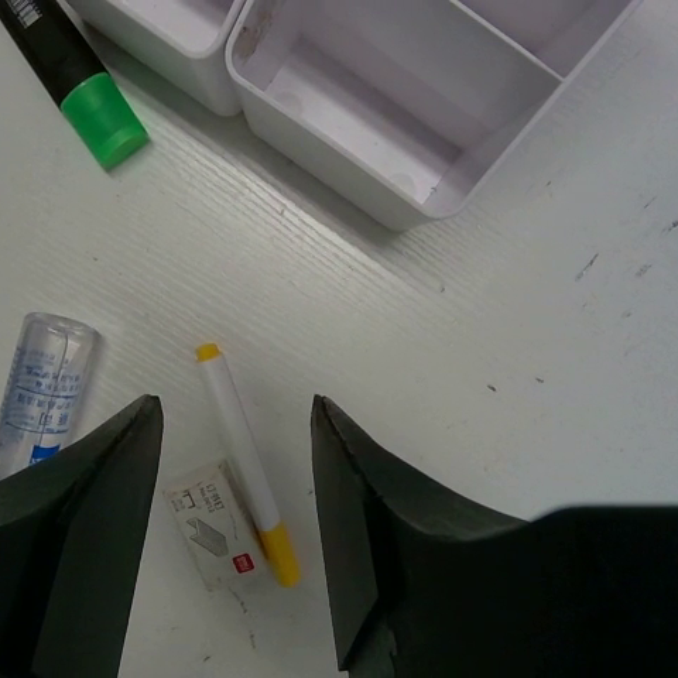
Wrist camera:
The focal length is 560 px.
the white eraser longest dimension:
5 centimeters.
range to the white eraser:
26 centimeters.
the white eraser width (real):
3 centimeters.
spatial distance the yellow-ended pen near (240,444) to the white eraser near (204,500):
3 centimeters.
